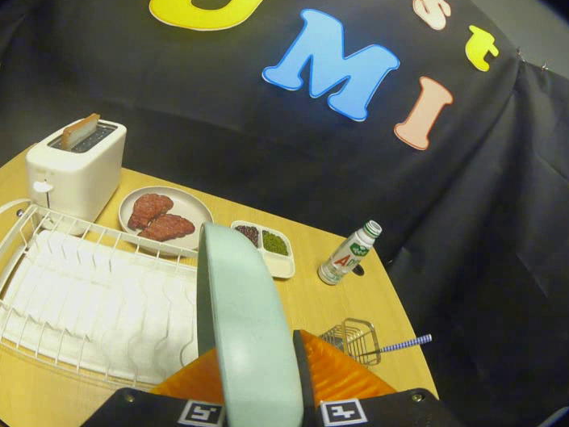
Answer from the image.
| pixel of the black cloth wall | (206, 131) |
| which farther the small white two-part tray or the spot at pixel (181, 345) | The small white two-part tray |
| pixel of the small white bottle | (349, 253) |
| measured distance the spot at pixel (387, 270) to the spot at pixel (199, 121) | 1042 millimetres |
